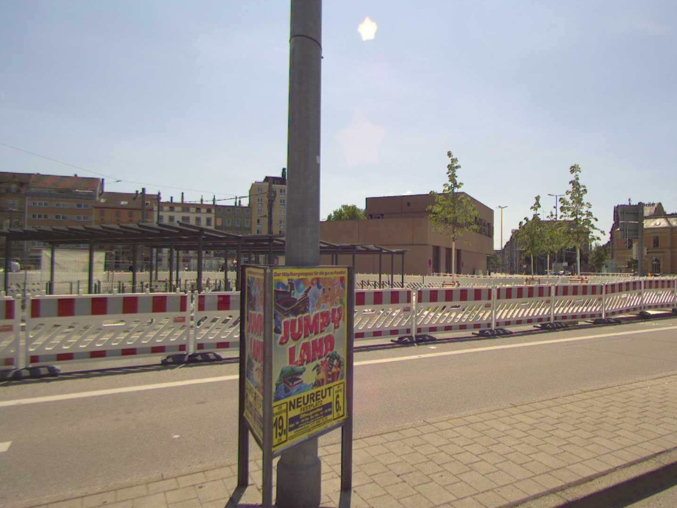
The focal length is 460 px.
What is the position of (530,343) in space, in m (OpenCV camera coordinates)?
(3.68, 1.64, 8.55)

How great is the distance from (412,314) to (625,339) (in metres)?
6.00

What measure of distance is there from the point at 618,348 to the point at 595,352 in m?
0.63

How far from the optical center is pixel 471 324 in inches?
400

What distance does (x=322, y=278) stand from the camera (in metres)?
2.57

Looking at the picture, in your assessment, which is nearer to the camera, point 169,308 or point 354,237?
point 169,308

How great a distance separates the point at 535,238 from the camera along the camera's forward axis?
989 inches

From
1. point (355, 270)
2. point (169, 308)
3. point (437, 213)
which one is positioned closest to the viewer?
point (169, 308)

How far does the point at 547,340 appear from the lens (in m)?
8.72

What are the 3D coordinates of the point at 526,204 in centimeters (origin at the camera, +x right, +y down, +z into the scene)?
(1074, -270, 2551)

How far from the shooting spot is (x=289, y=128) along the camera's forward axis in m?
2.53

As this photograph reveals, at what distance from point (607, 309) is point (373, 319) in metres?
6.79

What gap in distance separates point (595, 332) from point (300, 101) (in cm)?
971

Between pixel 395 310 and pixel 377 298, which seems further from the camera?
pixel 395 310

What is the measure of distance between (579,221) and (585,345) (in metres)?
12.6

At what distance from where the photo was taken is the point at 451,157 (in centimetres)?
1794

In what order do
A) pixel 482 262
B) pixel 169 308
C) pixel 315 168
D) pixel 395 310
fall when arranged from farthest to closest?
pixel 482 262
pixel 395 310
pixel 169 308
pixel 315 168

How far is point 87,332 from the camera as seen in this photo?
11.4 metres

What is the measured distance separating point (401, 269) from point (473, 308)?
15287 millimetres

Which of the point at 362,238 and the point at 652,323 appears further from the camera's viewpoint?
the point at 362,238

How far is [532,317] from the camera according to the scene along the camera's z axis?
1114 cm

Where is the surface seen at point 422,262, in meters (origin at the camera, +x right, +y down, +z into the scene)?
(5.50, 0.56, 29.73)

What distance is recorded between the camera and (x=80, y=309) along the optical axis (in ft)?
23.1
